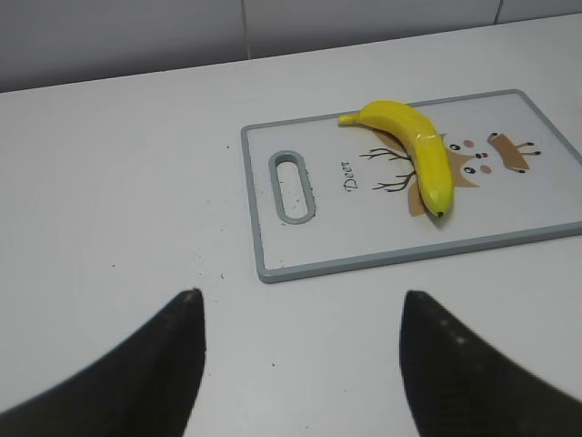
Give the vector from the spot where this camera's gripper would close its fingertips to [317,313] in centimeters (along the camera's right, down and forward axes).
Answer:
(1.8, 6.2, 26.9)

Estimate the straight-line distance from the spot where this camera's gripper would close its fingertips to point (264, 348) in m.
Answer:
0.266

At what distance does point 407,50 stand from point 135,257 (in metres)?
0.484

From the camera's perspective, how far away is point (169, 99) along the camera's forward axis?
607 millimetres

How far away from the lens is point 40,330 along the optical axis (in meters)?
0.389

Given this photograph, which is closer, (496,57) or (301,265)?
(301,265)

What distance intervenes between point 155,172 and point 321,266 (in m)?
0.230

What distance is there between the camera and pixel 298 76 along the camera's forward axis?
2.070 feet

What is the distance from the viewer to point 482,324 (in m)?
0.377

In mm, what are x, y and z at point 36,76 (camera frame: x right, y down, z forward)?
(-384, -192, 673)

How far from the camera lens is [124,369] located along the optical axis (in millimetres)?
80

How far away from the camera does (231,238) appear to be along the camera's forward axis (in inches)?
17.60

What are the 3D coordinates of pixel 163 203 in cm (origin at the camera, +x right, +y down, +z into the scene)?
(-14.1, -0.2, 48.2)

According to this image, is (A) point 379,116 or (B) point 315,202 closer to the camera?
(B) point 315,202

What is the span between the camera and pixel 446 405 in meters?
0.089

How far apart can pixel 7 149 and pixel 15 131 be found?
3.5 cm

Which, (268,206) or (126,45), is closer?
(268,206)

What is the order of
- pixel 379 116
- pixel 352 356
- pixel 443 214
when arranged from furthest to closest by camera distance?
pixel 379 116 > pixel 443 214 > pixel 352 356

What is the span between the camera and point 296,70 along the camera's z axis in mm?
642

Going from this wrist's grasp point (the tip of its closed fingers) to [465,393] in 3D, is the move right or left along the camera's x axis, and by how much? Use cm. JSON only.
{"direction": "right", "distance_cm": 2.8}

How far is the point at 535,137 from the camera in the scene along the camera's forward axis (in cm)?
52.0

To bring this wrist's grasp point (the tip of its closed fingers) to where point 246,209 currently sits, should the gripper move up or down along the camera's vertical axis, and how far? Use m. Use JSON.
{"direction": "up", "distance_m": 0.027}

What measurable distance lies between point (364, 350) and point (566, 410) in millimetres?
312

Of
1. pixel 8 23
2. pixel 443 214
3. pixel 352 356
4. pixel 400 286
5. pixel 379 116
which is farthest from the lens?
pixel 8 23

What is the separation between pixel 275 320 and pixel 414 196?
19.5 cm

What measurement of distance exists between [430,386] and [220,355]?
29.7cm

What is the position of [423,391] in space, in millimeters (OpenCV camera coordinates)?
(29, 42, 102)
